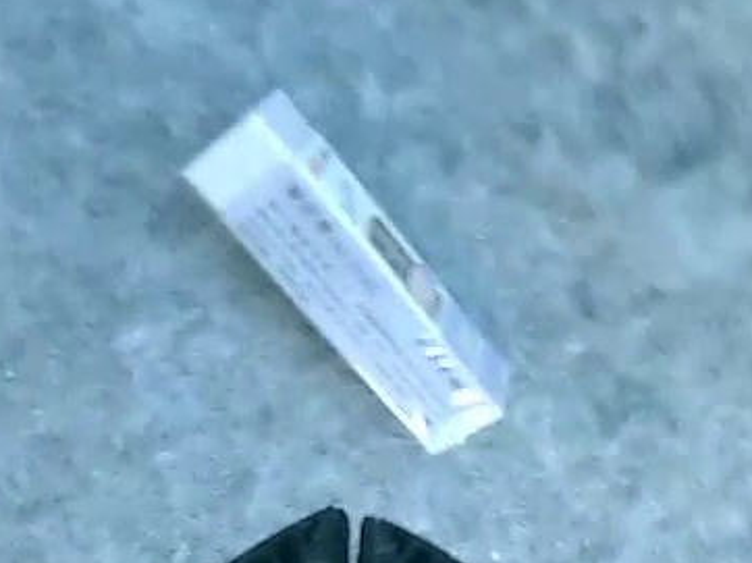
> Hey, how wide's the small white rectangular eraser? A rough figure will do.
2cm.
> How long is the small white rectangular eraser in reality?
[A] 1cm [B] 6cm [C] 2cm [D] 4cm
[B]
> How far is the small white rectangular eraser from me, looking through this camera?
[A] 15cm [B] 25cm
[A]
